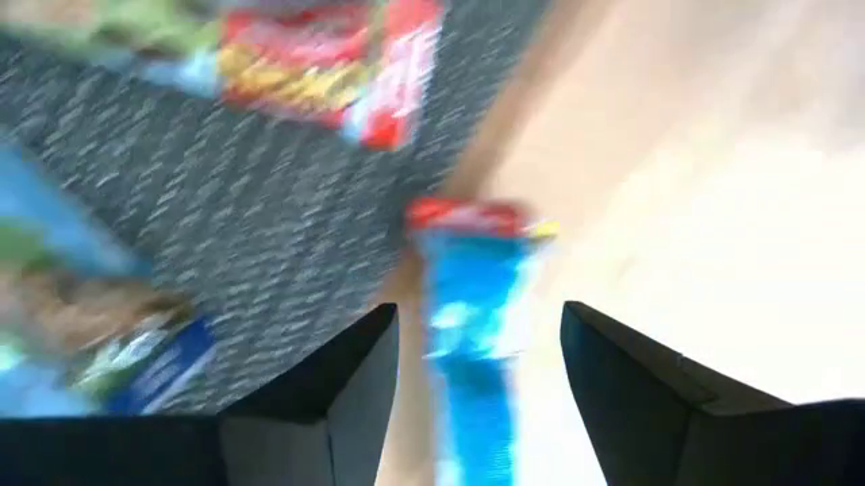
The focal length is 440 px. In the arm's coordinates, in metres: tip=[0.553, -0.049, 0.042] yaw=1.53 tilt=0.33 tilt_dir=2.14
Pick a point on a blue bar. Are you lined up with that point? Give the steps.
Blue bar: pixel (472, 339)
Where the gripper would land: (457, 295)
Gap right in the image ≈ 0.006 m
Gap up in the image ≈ -0.015 m
Image right, in the arm's axes = (cos(yaw), sin(yaw)) = (cos(1.53), sin(1.53)) = (0.041, 0.999)
Image up, in the arm's axes = (-sin(yaw), cos(yaw)) = (-0.999, 0.041)
Move = gap right · image right + gap up · image up = 0.006 · (0.041, 0.999) + (-0.015) · (-0.999, 0.041) = (0.015, 0.005) m
Goal = tip + move = (0.553, -0.049) + (0.015, 0.005) = (0.568, -0.044) m
Length of the move = √(0.015² + 0.005²) = 0.016 m
Lined up (within 0.02 m)? 0.016 < 0.02, so yes
